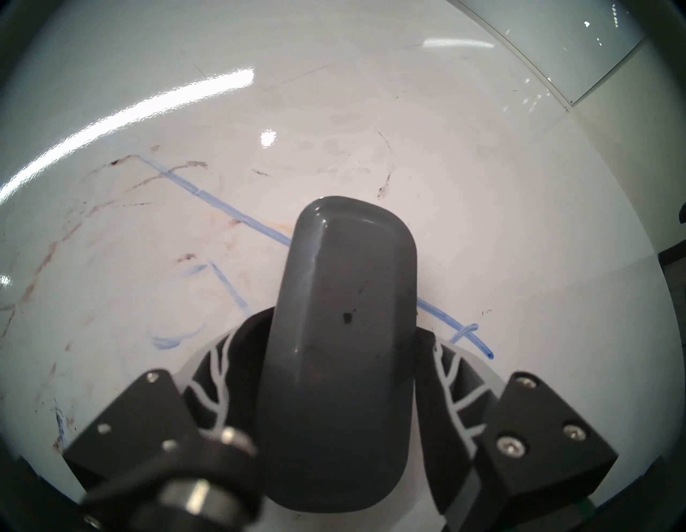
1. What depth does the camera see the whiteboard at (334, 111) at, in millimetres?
Approximately 168 millimetres
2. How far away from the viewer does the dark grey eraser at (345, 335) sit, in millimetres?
Approximately 91 millimetres
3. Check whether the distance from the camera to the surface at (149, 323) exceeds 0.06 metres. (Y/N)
Y
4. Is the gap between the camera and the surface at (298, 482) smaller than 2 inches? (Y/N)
N
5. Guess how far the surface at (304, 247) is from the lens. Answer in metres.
Approximately 0.099 metres
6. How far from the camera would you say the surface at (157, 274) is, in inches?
Approximately 4.1 inches
